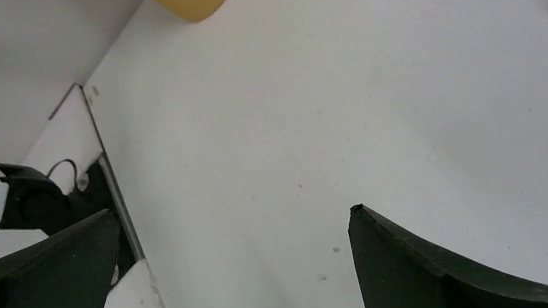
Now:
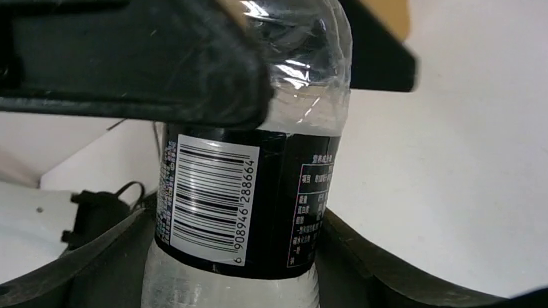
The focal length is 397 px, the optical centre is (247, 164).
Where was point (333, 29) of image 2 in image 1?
out of view
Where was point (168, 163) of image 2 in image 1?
moved
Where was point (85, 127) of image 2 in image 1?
[26, 123]
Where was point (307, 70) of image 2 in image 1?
out of view
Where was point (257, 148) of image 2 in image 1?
out of view
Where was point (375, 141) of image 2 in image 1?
[266, 34]
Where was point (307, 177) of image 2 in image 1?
moved
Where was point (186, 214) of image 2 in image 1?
out of view
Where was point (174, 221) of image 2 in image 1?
out of view
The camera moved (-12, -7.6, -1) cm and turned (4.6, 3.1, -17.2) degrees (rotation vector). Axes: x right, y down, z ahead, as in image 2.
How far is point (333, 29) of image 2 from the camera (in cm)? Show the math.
In image 1: out of view, so can't triangulate
Estimated depth ~ 11.6 cm
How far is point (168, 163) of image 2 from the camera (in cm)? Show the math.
In image 1: it moved, so can't triangulate
Estimated depth ~ 12.1 cm
